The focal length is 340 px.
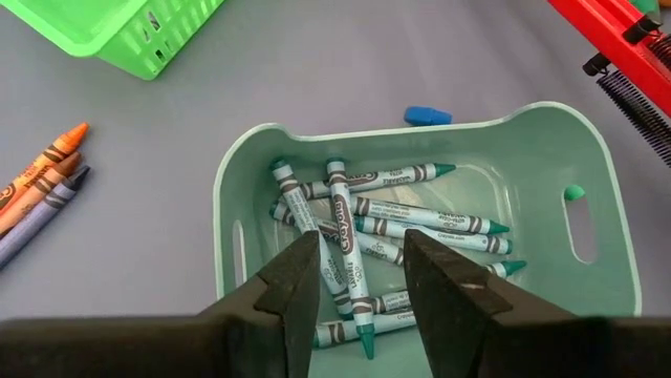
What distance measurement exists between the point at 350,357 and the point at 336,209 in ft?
0.24

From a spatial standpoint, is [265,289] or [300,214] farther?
[300,214]

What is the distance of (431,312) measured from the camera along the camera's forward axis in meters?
0.09

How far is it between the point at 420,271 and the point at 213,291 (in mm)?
122

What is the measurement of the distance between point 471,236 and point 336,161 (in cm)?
8.2

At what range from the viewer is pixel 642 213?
19.7cm

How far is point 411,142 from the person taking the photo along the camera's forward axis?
0.515 feet

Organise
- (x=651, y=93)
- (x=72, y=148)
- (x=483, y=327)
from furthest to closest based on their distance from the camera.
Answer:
1. (x=72, y=148)
2. (x=651, y=93)
3. (x=483, y=327)

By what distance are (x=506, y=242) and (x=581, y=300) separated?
43 millimetres

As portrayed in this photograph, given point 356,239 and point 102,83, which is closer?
point 356,239

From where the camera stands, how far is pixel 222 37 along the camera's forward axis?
0.635 feet

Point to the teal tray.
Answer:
(587, 210)

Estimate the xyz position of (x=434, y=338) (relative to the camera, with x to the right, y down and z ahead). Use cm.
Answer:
(2.6, 3.9, 8.8)

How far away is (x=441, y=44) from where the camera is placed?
20.3 centimetres

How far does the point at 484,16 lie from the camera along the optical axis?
0.21 metres

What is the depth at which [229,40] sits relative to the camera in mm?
194

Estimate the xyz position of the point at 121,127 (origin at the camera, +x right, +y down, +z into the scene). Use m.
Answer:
(-0.115, -0.032, 0.182)

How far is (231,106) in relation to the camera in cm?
18.9
